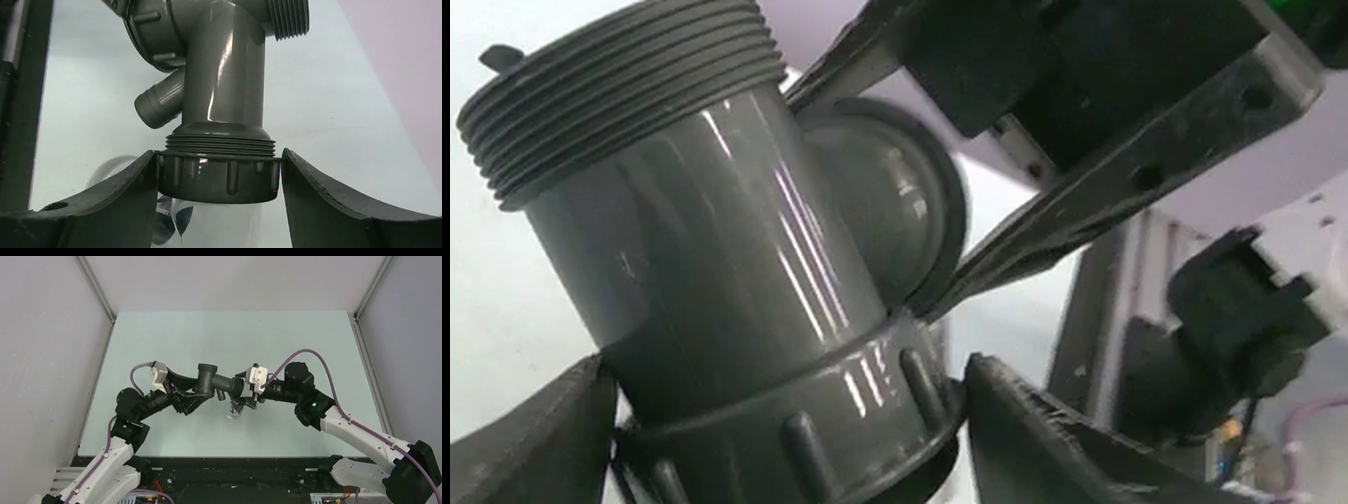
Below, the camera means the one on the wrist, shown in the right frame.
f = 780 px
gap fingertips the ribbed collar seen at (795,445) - 3.0cm
